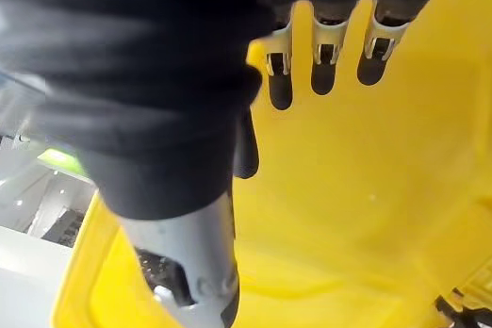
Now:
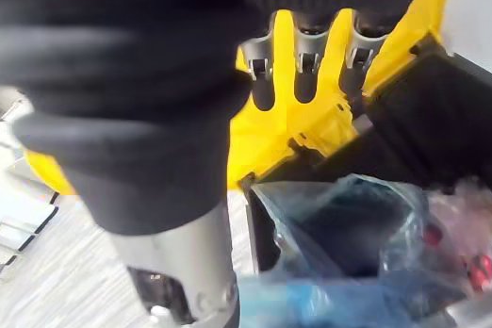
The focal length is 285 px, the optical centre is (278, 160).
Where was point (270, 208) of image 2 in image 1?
out of view
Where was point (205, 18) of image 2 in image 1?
on the gripper
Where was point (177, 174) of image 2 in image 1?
on the gripper
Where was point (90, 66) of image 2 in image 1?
on the gripper
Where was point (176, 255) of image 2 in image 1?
on the gripper
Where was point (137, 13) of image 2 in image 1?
on the gripper
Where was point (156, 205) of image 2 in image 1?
on the gripper
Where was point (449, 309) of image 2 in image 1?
out of view
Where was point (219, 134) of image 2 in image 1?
on the gripper
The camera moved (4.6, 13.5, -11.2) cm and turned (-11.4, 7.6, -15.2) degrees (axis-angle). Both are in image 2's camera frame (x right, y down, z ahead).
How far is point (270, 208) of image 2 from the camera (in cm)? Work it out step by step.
In image 1: out of view, so can't triangulate
Depth ≈ 32.4 cm
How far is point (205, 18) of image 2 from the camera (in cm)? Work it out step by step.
In image 1: it moves with the camera, so can't triangulate
Depth ≈ 4.8 cm
